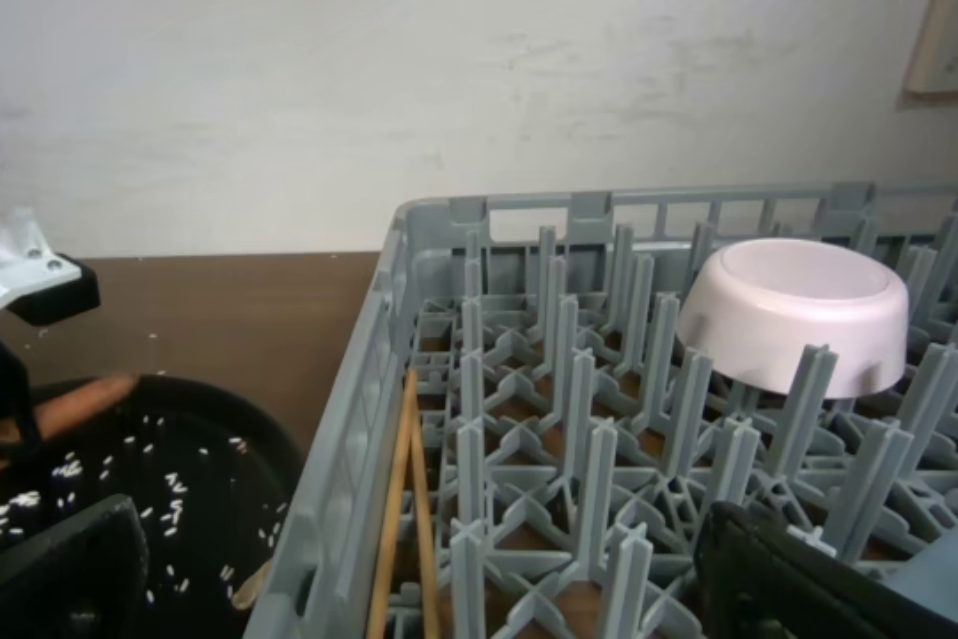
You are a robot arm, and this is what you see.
1. In this image, how far are the gripper's fingertips from the white-pink bowl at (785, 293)? Answer in centimetres. Use a full sentence.
The gap from the gripper tips to the white-pink bowl is around 29 centimetres.
